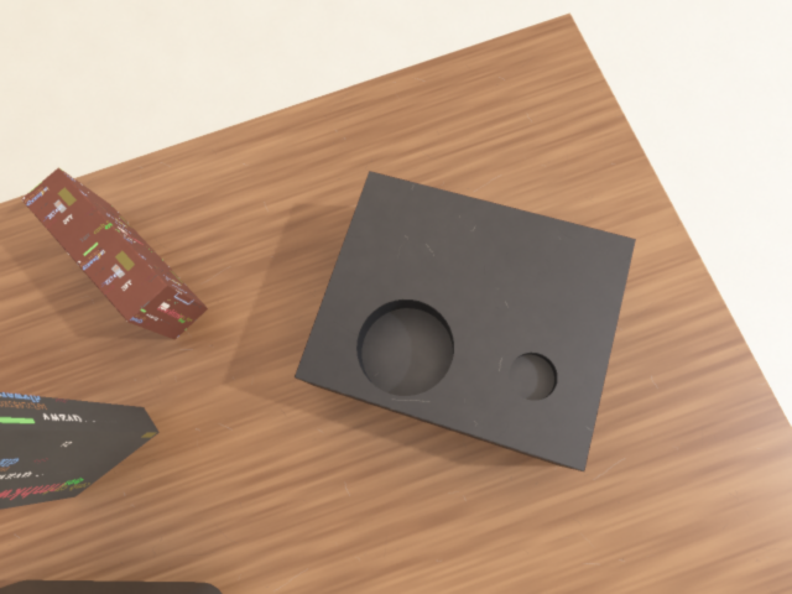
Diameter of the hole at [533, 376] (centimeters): 2.4 centimeters
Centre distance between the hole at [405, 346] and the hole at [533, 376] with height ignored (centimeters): 6.5 centimeters
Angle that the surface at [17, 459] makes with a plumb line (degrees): 0 deg
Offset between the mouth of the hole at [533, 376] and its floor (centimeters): 0.8 centimeters
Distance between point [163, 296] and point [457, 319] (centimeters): 16.0 centimeters
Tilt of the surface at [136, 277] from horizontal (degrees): 0 deg
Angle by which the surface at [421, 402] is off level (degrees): 0 deg
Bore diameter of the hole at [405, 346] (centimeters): 5.0 centimeters
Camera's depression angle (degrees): 74 deg
